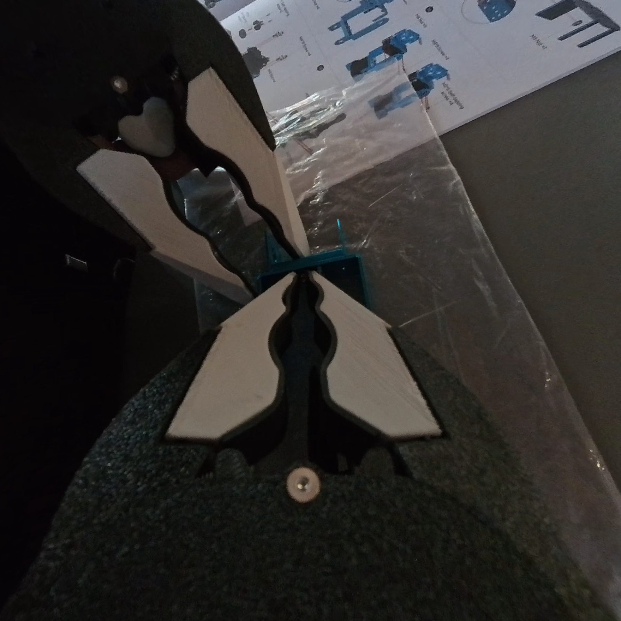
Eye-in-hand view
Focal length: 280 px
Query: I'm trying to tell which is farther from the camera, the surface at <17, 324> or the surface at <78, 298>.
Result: The surface at <78, 298>
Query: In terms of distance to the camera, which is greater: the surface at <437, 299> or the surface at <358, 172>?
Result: The surface at <358, 172>
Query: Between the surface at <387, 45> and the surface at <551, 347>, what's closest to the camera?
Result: The surface at <551, 347>
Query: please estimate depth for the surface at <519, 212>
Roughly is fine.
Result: 16 centimeters
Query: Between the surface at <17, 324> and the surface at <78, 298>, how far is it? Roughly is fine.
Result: 4 centimeters
